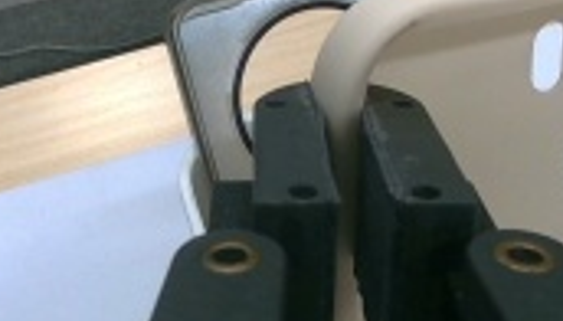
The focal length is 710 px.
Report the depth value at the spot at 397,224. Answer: The spot at 397,224 appears at a camera distance of 7.7 centimetres.
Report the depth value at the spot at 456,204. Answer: The spot at 456,204 appears at a camera distance of 7.6 centimetres.
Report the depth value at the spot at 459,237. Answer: The spot at 459,237 appears at a camera distance of 7.7 centimetres.
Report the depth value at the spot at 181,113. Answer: The spot at 181,113 appears at a camera distance of 37.2 centimetres.
